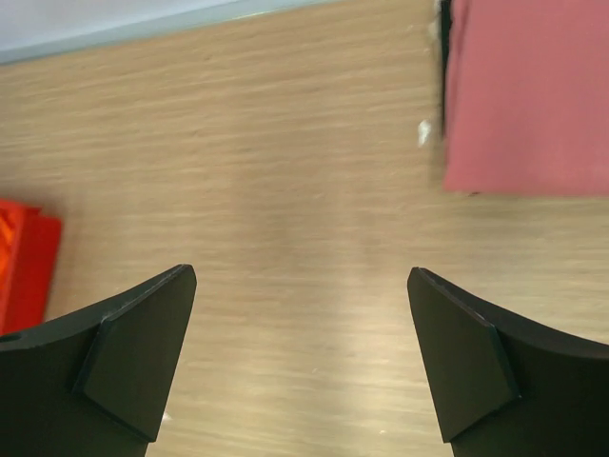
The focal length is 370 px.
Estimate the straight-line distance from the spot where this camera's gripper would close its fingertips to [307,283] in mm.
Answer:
320

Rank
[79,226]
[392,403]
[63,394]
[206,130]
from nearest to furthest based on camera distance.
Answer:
[63,394] < [392,403] < [206,130] < [79,226]

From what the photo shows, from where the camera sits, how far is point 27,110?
2.073ft

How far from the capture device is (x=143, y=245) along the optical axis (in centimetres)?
54.1

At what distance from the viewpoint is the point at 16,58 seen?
2.124 ft

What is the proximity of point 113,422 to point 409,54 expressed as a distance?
0.477 metres

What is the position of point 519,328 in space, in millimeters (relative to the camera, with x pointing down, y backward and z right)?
(23, -84, 48)

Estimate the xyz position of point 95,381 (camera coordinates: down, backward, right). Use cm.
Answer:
(3.4, -8.1, -4.6)

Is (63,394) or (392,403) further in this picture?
(392,403)

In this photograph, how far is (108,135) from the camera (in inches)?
22.67

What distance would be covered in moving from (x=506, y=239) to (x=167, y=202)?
0.440 m

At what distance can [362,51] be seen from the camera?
0.468m

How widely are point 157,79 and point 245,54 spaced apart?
0.482 ft

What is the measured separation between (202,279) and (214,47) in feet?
1.086

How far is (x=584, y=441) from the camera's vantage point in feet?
0.197

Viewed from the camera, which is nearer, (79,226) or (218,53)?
(218,53)

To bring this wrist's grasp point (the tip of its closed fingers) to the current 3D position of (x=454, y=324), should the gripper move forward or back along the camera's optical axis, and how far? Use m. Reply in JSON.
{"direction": "back", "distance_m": 0.046}

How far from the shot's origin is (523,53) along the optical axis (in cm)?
35.3

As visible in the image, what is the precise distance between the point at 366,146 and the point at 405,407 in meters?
0.308

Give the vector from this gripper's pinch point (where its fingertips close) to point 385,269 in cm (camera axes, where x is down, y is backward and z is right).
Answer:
(3.1, -29.0, 9.7)

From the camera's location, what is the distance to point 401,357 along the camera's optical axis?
1.400 ft

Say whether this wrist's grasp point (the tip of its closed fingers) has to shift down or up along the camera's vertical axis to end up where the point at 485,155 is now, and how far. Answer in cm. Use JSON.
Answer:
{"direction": "up", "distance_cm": 8.8}

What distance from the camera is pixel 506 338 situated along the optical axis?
0.257ft

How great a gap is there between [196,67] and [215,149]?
0.430 feet

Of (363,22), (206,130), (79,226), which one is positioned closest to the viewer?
(363,22)

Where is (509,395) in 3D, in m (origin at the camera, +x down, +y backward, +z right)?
(0.034, -0.075, 0.042)
